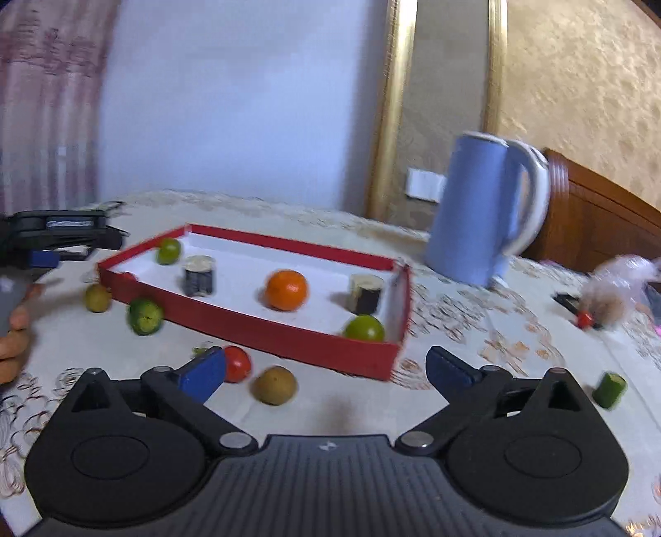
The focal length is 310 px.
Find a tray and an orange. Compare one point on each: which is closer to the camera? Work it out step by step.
Tray: at (256, 326), depth ~ 22.7 cm
Orange: at (286, 290), depth ~ 29.3 cm
Comparison: 22.7 < 29.3
Answer: tray
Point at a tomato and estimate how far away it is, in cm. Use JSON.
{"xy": [237, 364], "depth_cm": 20.0}
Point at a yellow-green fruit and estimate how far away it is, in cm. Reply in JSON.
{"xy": [97, 298], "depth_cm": 23.8}
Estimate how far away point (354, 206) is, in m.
1.082
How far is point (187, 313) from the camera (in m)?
0.242
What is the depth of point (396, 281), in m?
0.384
